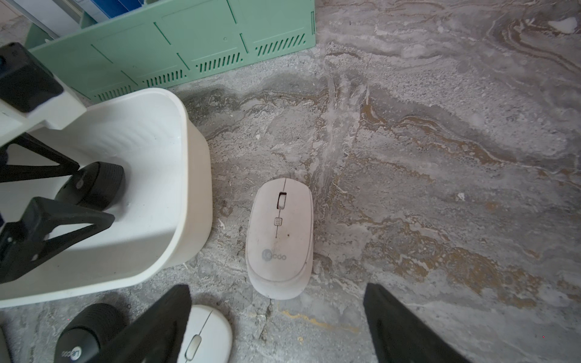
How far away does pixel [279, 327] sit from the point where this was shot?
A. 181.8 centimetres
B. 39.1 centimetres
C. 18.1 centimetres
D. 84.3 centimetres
C
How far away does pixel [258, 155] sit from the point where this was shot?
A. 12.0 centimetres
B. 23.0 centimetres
B
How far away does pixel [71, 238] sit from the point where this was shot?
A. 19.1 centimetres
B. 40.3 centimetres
A
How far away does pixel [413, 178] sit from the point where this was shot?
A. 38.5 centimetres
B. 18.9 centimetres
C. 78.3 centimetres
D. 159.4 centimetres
B
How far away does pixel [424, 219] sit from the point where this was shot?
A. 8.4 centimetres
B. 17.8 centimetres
B
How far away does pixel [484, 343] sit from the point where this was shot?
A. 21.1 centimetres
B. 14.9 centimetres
B
